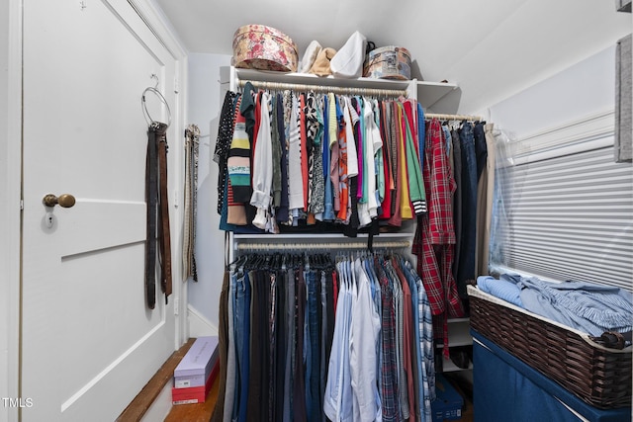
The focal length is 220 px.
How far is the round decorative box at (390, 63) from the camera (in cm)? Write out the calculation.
Opposite edges: (364, 63), (411, 63)
Physical size ≈ 26.6 cm
Apparent size = 411 − 364 = 47 px
Distance from the camera = focal length × physical size / apparent size = 220 × 26.6 / 47 = 124.5 cm
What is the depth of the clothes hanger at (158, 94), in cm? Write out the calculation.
Opposite edges: (152, 73), (167, 127)
Physical size ≈ 29.9 cm
Apparent size = √((167 − 152)² + (127 − 73)²) = 56 px
Distance from the camera = focal length × physical size / apparent size = 220 × 29.9 / 56 = 117.5 cm
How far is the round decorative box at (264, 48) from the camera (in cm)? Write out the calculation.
Opposite edges: (232, 48), (297, 48)
Physical size ≈ 33.4 cm
Apparent size = 297 − 232 = 65 px
Distance from the camera = focal length × physical size / apparent size = 220 × 33.4 / 65 = 113.0 cm
